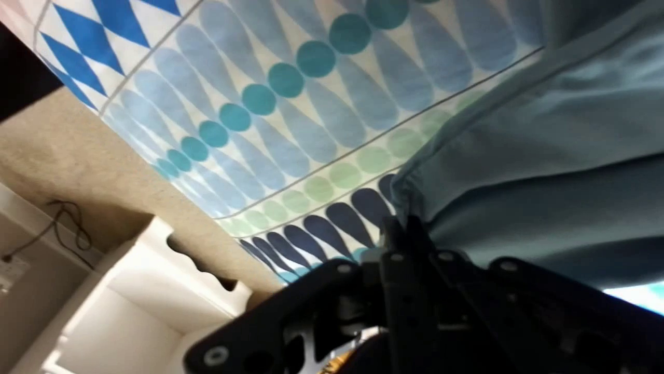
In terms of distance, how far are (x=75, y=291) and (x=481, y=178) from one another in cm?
164.1

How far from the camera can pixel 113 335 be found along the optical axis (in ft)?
4.330

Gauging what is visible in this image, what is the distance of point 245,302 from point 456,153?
4.323 feet

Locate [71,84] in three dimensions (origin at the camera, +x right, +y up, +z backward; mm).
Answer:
(-149, 59, -215)

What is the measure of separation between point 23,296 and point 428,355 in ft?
5.621

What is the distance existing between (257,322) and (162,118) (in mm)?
163

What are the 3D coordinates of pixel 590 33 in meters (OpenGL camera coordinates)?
(0.099, 0.061, -0.149)

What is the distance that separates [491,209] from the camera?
0.563 ft

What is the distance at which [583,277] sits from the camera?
0.171 meters

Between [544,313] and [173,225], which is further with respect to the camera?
[173,225]

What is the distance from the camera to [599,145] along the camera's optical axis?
15.3 centimetres

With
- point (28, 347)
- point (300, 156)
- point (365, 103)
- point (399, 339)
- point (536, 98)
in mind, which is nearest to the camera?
point (399, 339)

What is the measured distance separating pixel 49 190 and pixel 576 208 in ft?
5.137

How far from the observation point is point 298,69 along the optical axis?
0.185 m

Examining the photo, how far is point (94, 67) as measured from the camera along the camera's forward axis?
202mm

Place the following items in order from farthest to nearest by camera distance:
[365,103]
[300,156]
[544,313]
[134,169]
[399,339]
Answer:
[134,169], [300,156], [365,103], [544,313], [399,339]

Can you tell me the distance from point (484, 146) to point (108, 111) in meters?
0.207

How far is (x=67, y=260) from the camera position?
1.432m

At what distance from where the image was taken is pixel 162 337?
1.432 m

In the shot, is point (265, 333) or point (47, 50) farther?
point (47, 50)

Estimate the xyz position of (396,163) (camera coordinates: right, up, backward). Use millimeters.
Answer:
(34, 15, -211)

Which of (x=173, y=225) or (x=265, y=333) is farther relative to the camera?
(x=173, y=225)

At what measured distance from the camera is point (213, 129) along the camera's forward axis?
0.711ft
